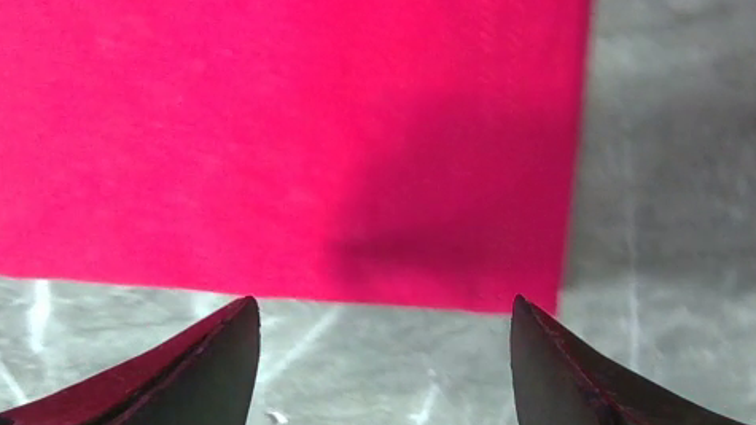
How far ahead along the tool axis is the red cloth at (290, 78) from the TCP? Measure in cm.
approx. 4.5 cm
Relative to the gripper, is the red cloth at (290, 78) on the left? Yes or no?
yes
